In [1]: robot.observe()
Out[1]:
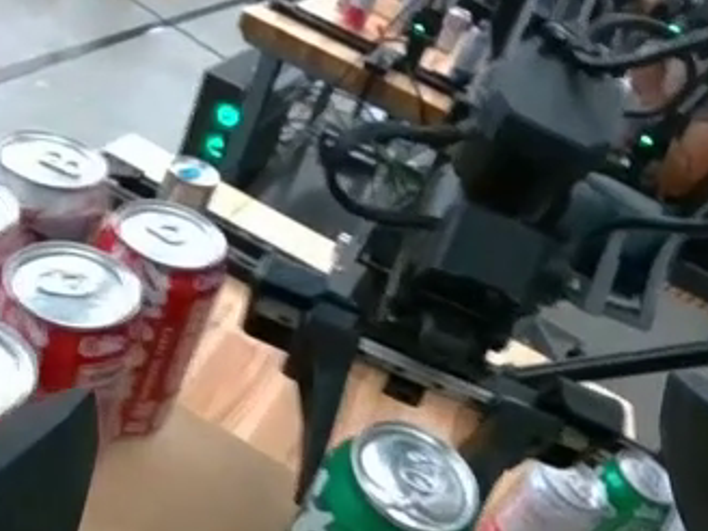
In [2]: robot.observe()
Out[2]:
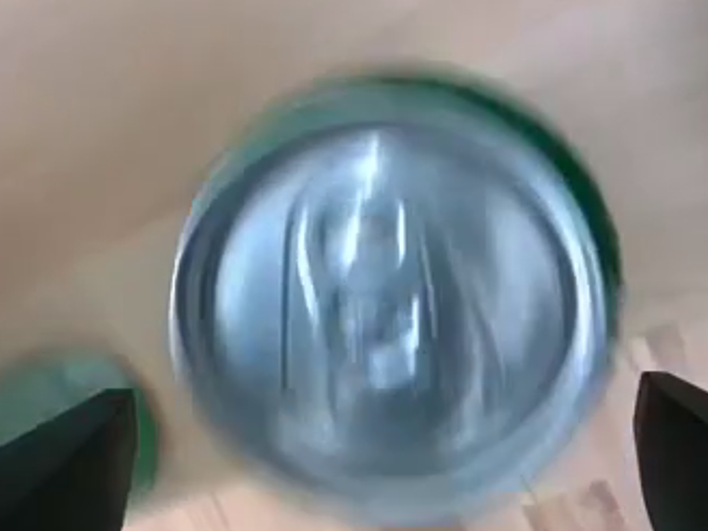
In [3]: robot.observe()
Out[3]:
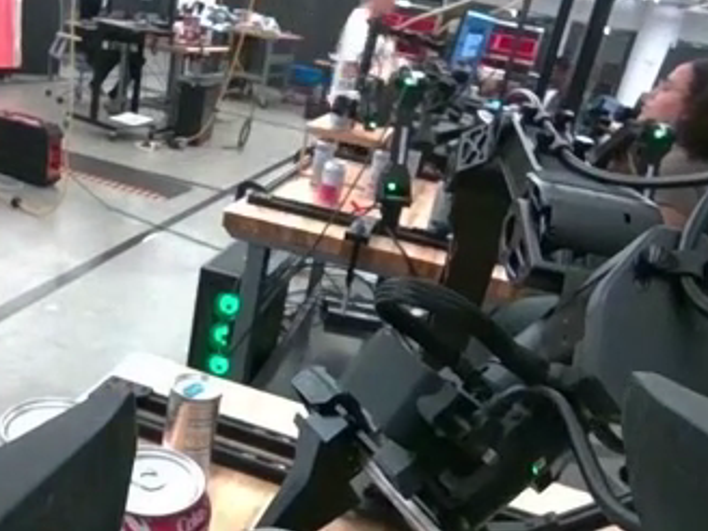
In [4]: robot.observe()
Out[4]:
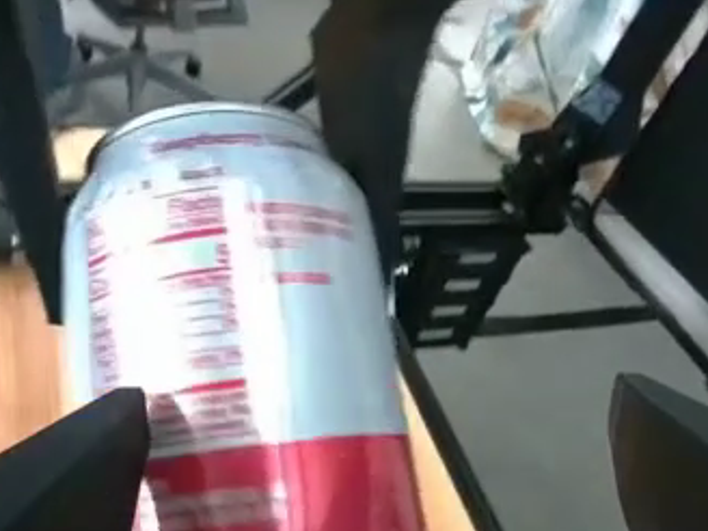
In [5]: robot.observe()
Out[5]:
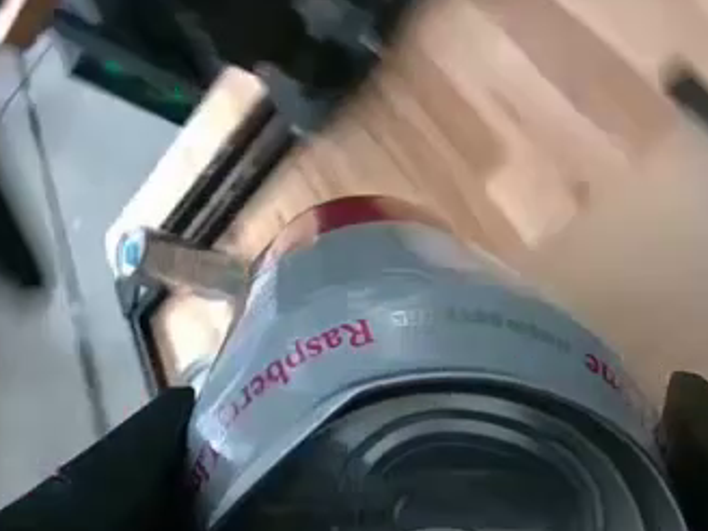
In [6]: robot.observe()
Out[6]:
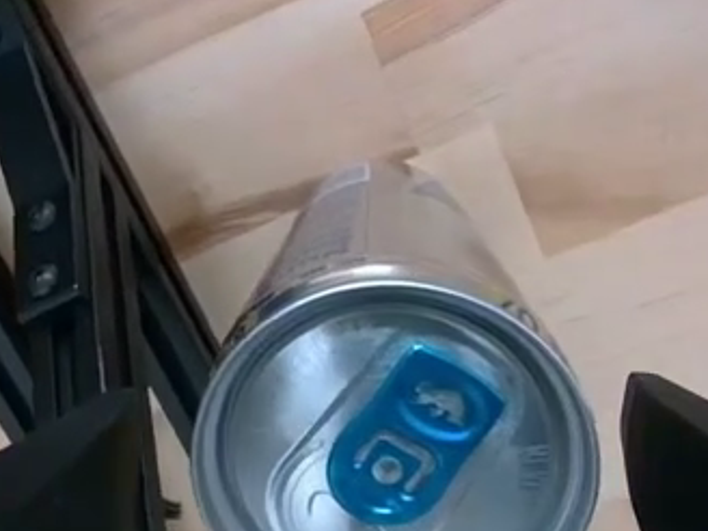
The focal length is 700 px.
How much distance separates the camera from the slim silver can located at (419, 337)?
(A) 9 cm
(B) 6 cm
A
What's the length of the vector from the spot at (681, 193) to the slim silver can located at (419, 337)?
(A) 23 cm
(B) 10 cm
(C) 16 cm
C
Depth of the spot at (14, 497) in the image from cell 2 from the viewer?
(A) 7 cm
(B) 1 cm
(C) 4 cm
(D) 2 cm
A
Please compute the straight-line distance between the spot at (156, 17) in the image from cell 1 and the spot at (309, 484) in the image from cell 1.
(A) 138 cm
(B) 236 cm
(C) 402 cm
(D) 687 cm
C
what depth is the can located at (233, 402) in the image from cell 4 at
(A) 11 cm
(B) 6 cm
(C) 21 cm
A
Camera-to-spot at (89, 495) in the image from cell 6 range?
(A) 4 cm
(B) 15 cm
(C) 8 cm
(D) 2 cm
C
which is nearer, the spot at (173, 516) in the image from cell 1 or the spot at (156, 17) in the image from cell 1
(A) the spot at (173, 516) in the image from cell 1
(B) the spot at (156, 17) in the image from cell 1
A
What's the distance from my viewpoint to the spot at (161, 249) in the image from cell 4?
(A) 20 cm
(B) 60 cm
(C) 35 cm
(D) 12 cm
D
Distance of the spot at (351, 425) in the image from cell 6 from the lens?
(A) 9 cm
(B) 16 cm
A
